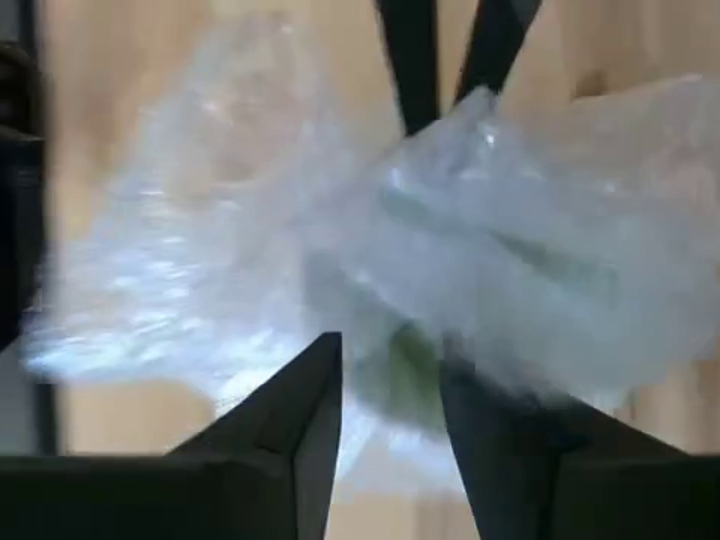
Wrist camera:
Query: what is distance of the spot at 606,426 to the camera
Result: About 6cm from the camera.
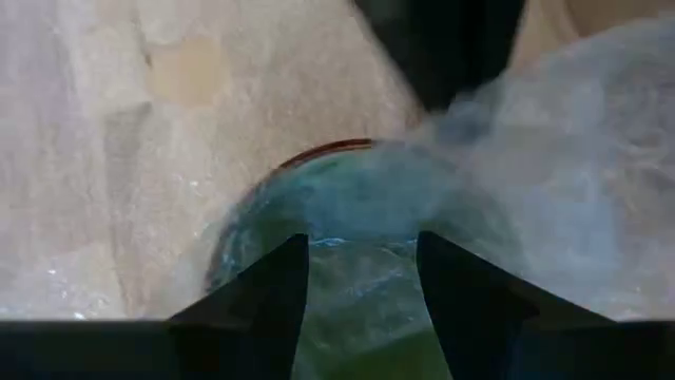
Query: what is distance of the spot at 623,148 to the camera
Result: About 22cm from the camera.
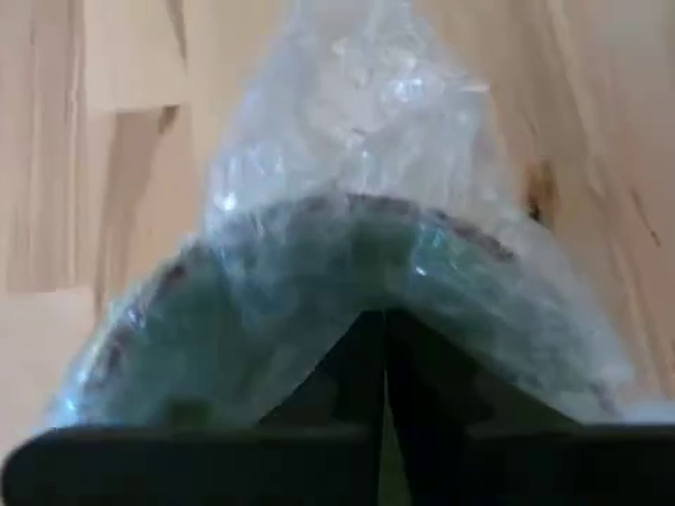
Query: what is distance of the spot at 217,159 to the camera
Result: About 19cm from the camera.
